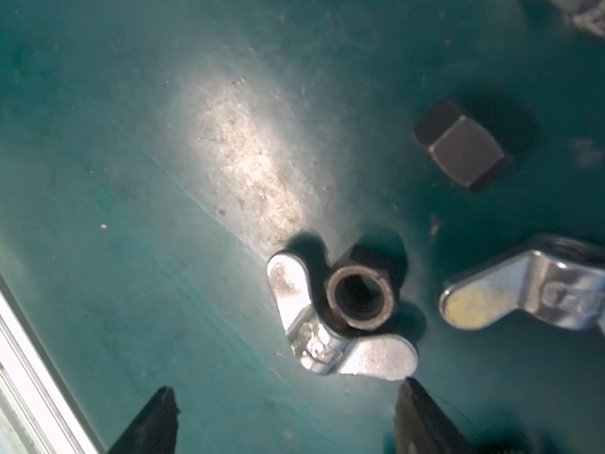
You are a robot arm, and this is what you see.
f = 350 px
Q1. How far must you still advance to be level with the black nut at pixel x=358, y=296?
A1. Estimated 3.0 centimetres.

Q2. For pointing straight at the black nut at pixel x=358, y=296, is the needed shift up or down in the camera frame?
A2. Up, in the image.

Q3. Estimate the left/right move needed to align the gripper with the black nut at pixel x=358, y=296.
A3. Roughly 2.9 centimetres to the right.

